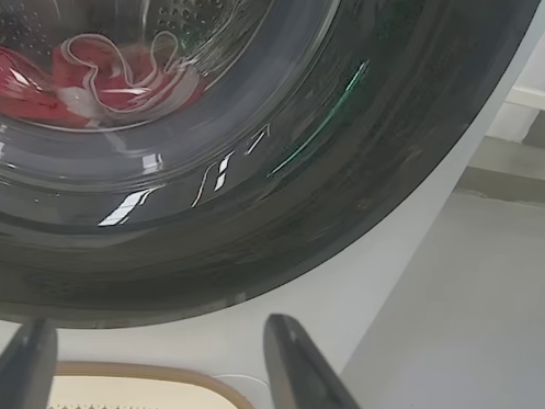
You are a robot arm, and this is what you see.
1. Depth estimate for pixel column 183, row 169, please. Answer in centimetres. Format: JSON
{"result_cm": 37.0}
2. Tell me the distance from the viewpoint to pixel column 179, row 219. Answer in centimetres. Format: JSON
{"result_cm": 34.6}
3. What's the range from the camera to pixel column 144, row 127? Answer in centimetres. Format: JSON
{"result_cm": 40.2}
